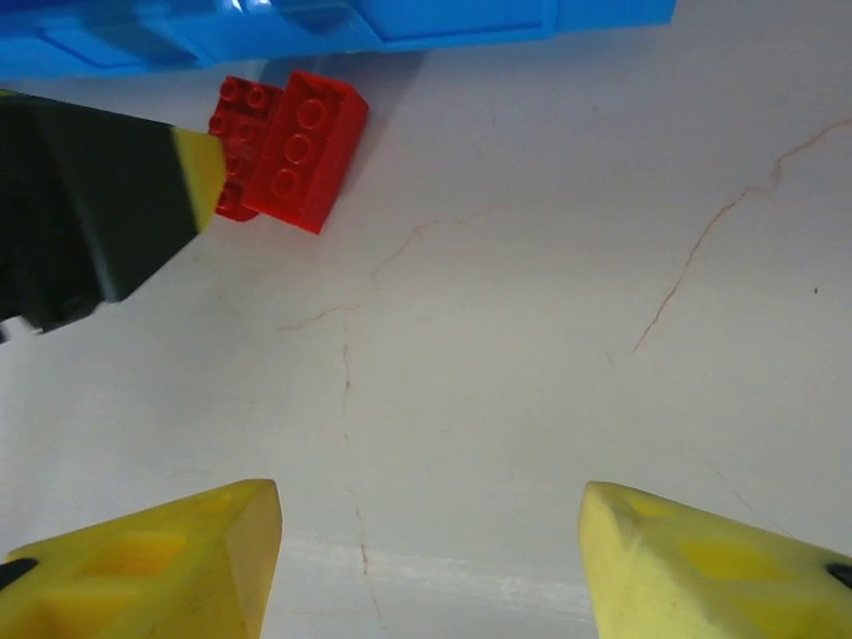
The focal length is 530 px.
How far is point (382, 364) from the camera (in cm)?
23.2
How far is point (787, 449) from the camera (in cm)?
18.4
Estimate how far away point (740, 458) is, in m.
0.188
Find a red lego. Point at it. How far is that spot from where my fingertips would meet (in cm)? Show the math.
Where the fingertips would meet: at (430, 506), depth ~ 9.4 cm
Red lego: at (290, 180), depth ~ 22.8 cm
Forward = object depth - fingertip depth = 22.8 - 9.4 = 13.4 cm
Right of the fingertips ~ -5.9 cm
Down from the fingertips ~ -9.5 cm
Total distance = sqrt(forward**2 + right**2 + down**2) = sqrt(13.4**2 + (-5.9)**2 + (-9.5)**2) = 17.5 cm
